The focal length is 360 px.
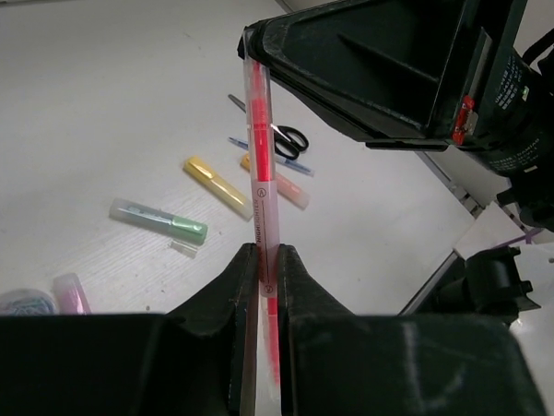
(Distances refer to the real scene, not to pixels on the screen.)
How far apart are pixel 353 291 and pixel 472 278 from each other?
0.156 metres

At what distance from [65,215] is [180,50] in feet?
1.138

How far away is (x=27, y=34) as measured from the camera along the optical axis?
518 millimetres

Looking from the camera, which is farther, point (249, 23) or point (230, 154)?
point (249, 23)

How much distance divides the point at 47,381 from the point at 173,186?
47.1cm

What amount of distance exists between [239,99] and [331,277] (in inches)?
12.88

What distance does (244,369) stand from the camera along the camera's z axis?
76mm

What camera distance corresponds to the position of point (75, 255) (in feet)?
1.315

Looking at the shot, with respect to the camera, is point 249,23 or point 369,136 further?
point 249,23

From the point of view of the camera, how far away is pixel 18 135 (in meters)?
0.444

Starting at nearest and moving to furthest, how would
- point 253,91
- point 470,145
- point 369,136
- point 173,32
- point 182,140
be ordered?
point 253,91 → point 369,136 → point 470,145 → point 182,140 → point 173,32

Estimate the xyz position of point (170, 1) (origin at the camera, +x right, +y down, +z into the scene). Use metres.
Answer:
(-0.195, -0.380, 0.666)

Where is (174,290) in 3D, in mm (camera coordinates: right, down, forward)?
(-119, 95, 420)

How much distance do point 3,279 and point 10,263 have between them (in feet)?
0.056

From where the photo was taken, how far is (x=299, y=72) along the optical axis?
0.132 metres

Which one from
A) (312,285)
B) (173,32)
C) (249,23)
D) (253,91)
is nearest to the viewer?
(312,285)

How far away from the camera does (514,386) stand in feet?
0.098

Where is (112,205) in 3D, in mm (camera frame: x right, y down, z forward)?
(-197, -3, 436)

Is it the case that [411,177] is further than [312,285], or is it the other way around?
[411,177]

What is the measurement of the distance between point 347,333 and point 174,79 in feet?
1.997

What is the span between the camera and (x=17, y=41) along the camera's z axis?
0.507 metres

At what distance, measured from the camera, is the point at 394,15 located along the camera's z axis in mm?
149

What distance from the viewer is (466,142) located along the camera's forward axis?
0.666ft
